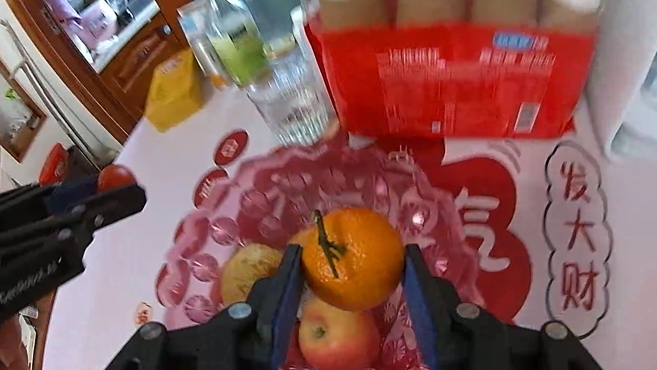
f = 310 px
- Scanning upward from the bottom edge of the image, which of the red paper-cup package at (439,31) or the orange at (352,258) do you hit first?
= the orange
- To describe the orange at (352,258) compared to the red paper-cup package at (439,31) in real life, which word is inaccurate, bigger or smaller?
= bigger
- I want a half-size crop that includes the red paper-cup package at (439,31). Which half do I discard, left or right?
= left
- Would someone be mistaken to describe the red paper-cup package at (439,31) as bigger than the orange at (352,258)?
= no
